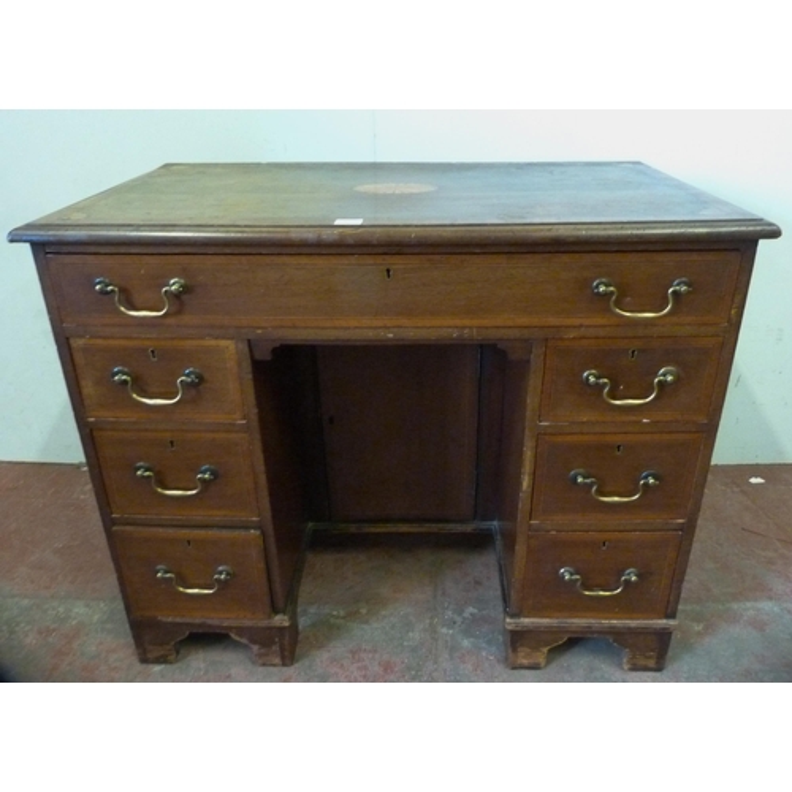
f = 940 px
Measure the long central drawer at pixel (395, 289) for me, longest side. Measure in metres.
0.90 m

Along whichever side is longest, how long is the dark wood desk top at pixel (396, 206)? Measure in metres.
1.07 m

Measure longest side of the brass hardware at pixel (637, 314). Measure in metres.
0.12 m

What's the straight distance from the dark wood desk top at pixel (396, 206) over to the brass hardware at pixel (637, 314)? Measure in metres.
0.36 m

